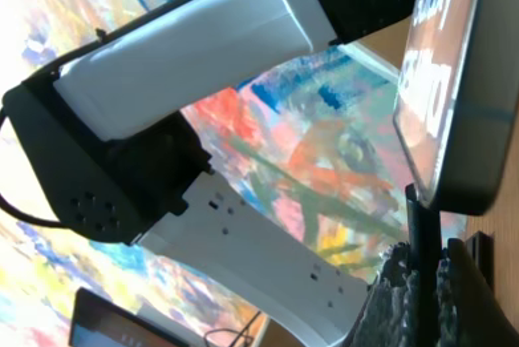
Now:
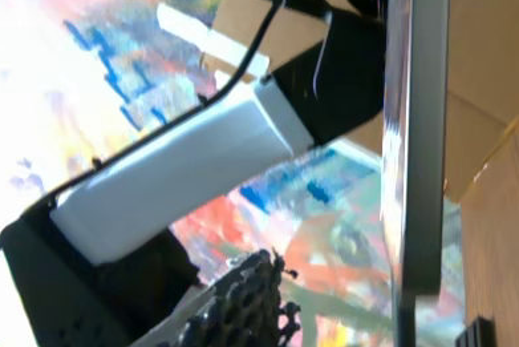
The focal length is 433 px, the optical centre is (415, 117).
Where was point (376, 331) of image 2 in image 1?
[374, 234]
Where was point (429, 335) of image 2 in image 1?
hidden
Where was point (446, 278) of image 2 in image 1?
hidden
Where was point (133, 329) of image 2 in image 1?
[143, 207]
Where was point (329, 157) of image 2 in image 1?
[344, 63]
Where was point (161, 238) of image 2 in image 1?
[172, 121]
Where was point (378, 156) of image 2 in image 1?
[395, 65]
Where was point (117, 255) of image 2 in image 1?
[126, 133]
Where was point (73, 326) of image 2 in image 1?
[89, 192]
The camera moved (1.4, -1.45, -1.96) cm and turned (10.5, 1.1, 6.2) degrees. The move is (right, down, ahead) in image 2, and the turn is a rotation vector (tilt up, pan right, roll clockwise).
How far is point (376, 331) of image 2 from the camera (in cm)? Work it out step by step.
Match in image 1: (374, 234)
Lens distortion: small
Without the rotation = (374, 234) rotated by (-10.5, -1.1, -6.2) degrees = (381, 329)
Disparity in x = 381 - 376 = 5 px, too small to triangulate
Estimated depth: about 114.4 cm
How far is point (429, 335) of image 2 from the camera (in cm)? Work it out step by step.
Match in image 1: hidden, so can't triangulate
Estimated depth: about 110.1 cm
